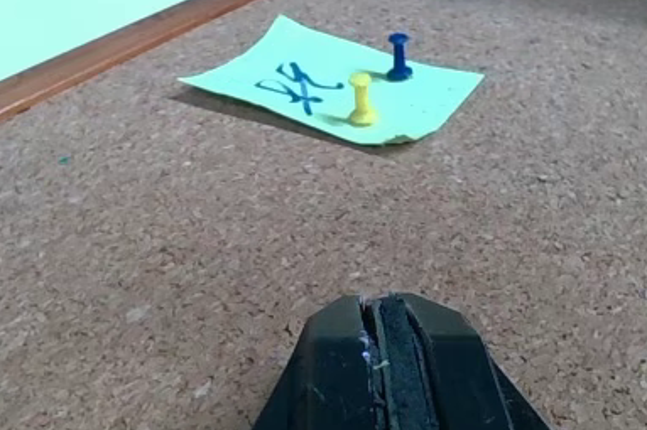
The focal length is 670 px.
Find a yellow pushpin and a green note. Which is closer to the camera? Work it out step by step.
Yellow pushpin: pixel (365, 117), depth ≈ 18.1 cm
Green note: pixel (293, 75), depth ≈ 20.6 cm
Comparison: 18.1 < 20.6
Closer to the camera: yellow pushpin
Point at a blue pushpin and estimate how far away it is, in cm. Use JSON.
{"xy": [399, 71], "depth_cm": 20.0}
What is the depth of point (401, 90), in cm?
19.7
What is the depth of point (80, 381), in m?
0.119
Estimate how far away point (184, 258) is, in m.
0.143
